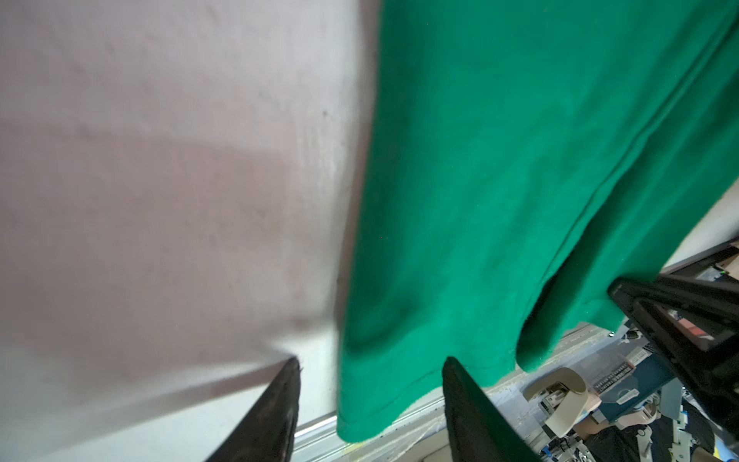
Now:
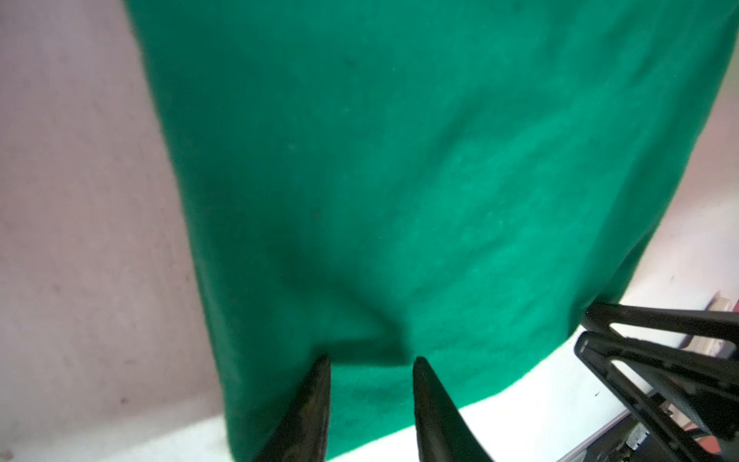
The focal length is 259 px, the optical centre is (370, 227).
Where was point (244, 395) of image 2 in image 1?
moved
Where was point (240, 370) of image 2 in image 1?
moved
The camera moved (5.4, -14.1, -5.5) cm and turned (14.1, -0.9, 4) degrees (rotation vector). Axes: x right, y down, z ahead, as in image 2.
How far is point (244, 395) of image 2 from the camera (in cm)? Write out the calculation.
Same point in image 1: it moved, so can't triangulate
Estimated depth: about 8.8 cm
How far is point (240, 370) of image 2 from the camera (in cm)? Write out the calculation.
Same point in image 1: it moved, so can't triangulate
Estimated depth: about 8.4 cm
